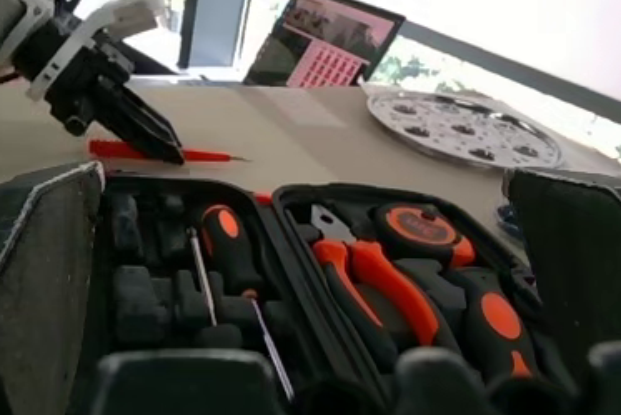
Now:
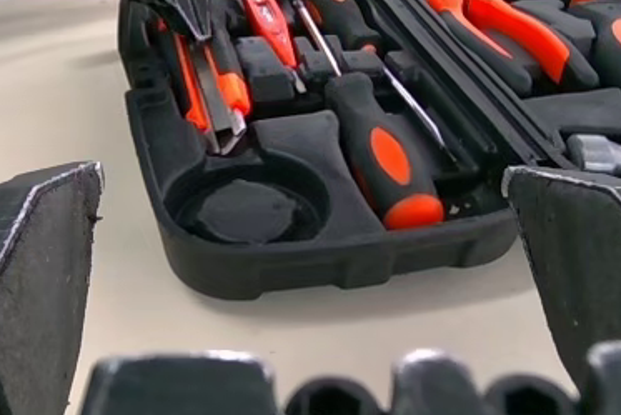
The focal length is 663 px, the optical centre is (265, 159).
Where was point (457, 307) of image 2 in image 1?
out of view
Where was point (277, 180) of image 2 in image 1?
out of view
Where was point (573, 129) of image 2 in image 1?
out of view
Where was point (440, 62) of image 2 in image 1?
[315, 323]
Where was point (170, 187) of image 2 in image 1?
out of view
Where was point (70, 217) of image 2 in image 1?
on the gripper
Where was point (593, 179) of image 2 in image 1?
on the gripper
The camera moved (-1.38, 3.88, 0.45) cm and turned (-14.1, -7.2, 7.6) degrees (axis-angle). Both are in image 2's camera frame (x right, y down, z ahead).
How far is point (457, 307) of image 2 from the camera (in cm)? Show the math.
Same point in image 1: out of view, so can't triangulate
Depth by eye ≈ 23.3 cm
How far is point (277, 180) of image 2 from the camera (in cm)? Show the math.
Same point in image 1: out of view, so can't triangulate
Depth by eye ≈ 26.4 cm
